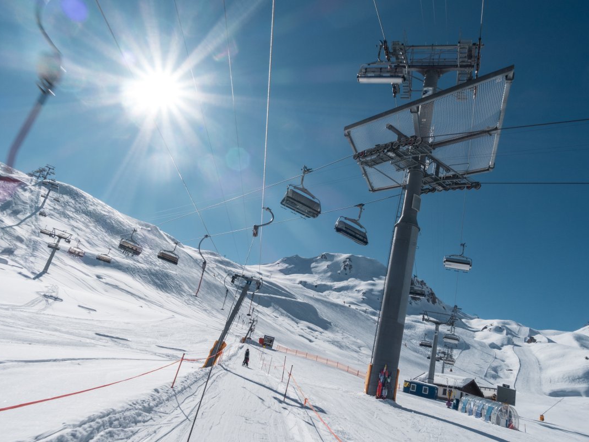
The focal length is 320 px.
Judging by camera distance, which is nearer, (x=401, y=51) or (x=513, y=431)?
(x=513, y=431)

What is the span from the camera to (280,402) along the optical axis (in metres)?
11.8

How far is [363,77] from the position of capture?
14361 mm

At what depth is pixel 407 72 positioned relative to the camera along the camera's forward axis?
51.7 ft

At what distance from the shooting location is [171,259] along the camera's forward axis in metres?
31.0

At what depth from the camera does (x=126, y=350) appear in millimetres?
21041

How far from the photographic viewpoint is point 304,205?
15290 millimetres

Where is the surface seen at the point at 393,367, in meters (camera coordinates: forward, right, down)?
(14.59, 4.58, 6.70)

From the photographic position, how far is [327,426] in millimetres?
8883

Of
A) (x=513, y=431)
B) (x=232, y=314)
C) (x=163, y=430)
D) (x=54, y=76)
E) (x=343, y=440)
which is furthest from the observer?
(x=232, y=314)

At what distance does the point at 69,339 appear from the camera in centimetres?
1949

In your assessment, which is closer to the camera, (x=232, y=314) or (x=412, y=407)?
(x=412, y=407)

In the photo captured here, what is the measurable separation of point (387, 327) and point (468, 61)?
13404 millimetres

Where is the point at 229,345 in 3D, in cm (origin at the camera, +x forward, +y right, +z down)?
(4253, -857, 1651)

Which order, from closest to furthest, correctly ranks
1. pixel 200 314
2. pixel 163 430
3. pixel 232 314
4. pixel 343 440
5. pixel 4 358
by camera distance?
1. pixel 163 430
2. pixel 343 440
3. pixel 4 358
4. pixel 232 314
5. pixel 200 314

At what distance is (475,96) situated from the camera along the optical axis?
12.5 m

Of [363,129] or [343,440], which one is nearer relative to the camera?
[343,440]

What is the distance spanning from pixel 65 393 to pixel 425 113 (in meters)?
16.1

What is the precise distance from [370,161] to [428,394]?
33.8m

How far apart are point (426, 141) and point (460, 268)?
8185mm

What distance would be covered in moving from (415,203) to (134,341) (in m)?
25.6

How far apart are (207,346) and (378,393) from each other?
27.6 m

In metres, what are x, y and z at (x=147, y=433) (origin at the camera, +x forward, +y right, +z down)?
(6.26, -2.85, 4.12)
